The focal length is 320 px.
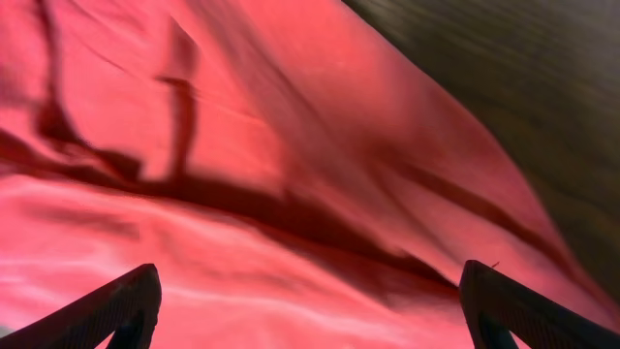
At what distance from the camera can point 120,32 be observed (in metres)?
0.183

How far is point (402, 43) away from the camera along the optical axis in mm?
191

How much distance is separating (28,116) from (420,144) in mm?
232

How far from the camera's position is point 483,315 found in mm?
84

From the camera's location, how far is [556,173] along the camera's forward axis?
0.639 feet

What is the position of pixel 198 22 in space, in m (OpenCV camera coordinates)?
(-0.064, -0.089, 0.184)

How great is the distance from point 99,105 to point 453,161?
8.46 inches

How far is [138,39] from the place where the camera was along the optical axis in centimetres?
18.4

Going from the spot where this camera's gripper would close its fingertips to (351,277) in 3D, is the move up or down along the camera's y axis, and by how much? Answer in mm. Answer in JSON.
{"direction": "down", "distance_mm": 24}

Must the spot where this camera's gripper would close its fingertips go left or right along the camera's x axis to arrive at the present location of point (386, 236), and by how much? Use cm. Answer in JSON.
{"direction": "right", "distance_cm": 4.8}

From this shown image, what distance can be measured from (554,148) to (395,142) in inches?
3.99

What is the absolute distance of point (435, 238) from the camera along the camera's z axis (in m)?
0.191

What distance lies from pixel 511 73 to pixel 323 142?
12.6cm

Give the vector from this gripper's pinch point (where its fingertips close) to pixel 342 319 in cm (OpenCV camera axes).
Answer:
(2.1, 4.9, 8.6)

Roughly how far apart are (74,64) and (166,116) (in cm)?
6.2

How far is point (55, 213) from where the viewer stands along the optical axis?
181 mm

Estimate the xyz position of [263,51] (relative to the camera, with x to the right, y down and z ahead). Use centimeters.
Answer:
(-2.6, -7.2, 18.7)

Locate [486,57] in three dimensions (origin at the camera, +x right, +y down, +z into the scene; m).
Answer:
(0.111, -0.072, 0.193)

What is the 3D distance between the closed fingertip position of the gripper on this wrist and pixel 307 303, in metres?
0.095

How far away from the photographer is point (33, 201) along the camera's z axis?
18.0 cm

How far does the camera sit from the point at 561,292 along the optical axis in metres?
0.194

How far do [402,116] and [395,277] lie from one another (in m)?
0.095
